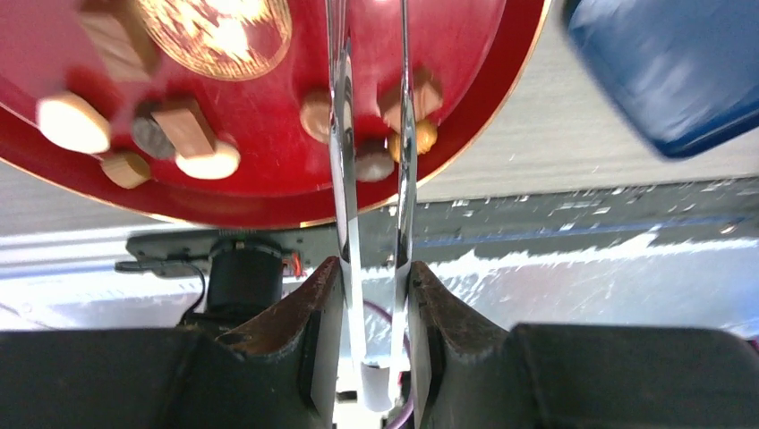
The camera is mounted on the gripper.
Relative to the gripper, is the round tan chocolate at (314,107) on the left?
yes
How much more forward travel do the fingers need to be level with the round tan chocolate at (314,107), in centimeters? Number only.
10.0
